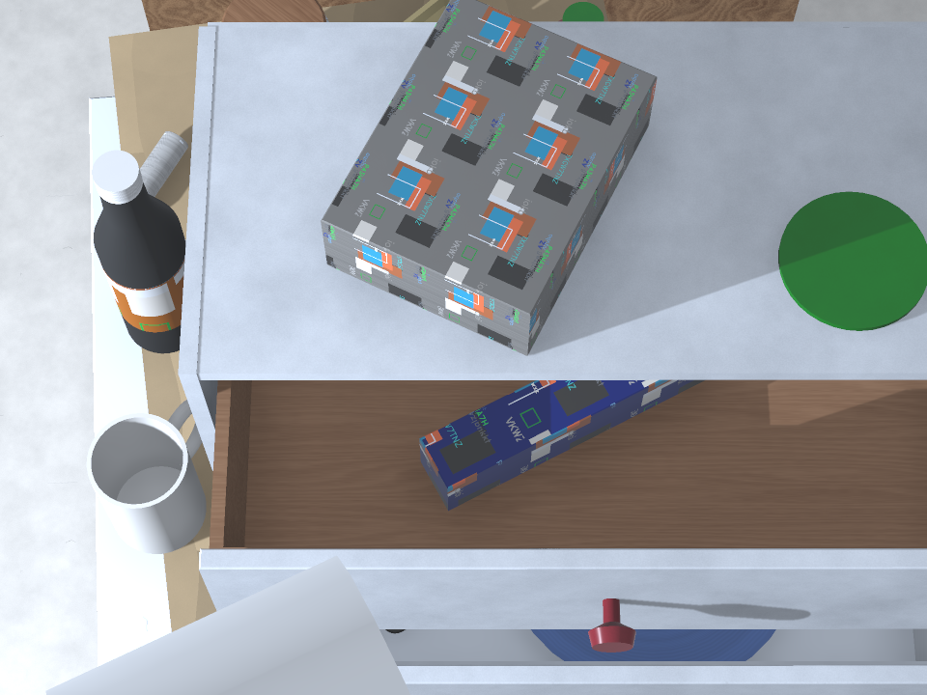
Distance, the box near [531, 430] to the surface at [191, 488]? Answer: 26 cm
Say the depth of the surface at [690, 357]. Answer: 114 cm
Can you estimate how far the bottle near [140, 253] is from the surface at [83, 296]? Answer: 122 cm
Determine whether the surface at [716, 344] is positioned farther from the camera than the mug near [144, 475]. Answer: no
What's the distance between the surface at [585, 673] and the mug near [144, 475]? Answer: 38 cm
